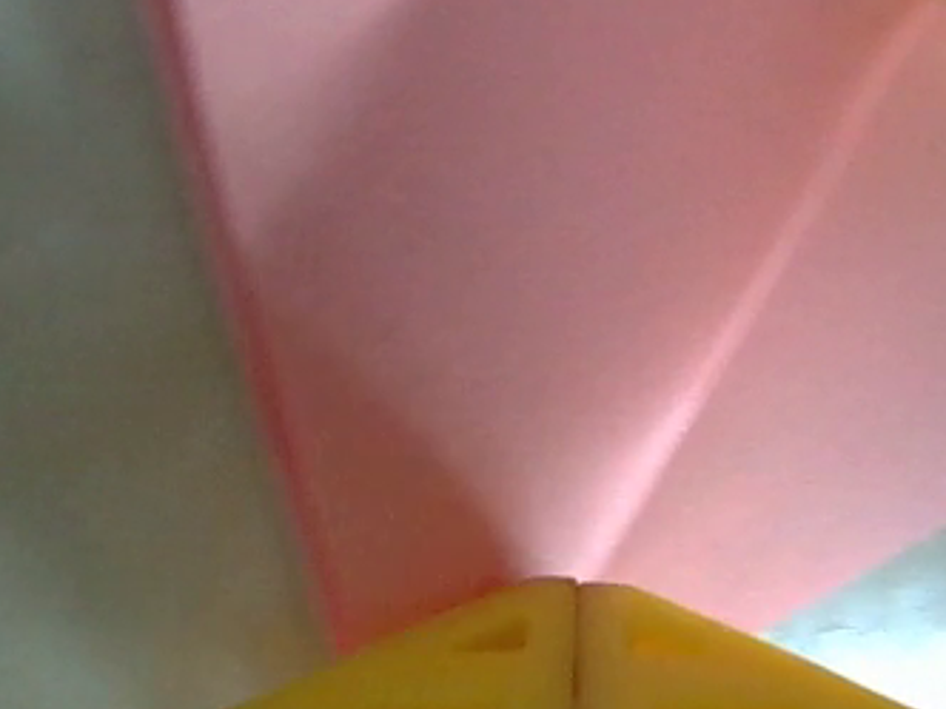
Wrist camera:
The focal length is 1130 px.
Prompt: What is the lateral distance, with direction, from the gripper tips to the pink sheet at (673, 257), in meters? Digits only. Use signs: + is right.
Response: +0.008

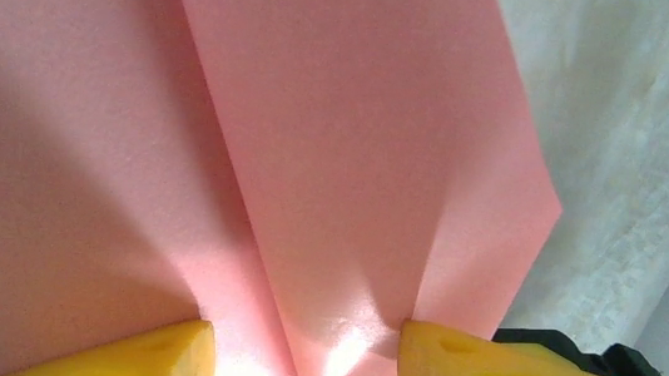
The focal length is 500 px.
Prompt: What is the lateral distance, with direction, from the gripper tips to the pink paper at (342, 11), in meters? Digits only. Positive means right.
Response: +0.006

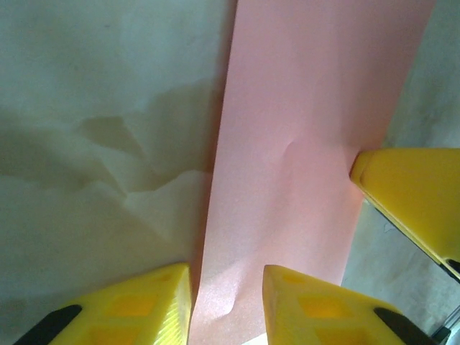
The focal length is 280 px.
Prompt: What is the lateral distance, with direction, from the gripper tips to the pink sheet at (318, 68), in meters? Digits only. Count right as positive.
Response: +0.031

